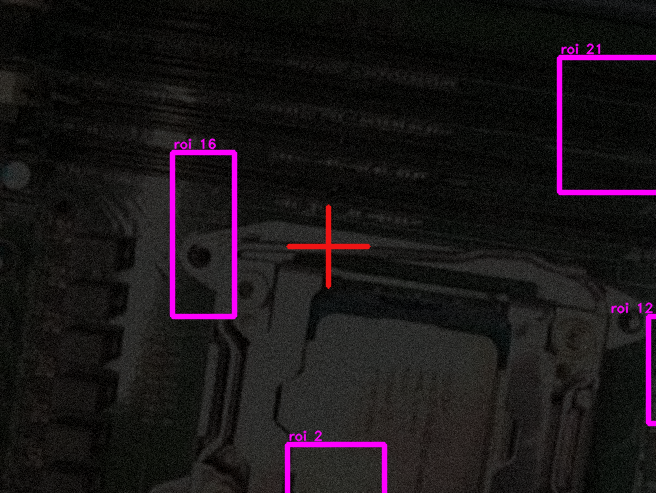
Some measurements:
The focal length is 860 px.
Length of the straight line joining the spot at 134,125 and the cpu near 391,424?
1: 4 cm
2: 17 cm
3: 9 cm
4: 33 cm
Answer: 3
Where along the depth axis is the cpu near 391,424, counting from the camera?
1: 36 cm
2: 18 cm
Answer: 2
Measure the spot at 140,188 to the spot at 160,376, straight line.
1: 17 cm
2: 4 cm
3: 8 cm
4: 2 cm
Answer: 2
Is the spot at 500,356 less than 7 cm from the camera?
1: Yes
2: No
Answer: 2
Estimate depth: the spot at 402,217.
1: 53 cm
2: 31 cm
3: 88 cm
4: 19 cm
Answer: 4
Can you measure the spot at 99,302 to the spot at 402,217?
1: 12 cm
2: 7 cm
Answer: 2
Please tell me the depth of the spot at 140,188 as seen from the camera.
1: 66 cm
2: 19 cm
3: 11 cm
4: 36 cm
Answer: 2
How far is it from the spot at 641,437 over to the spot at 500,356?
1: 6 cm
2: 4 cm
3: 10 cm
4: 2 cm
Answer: 2
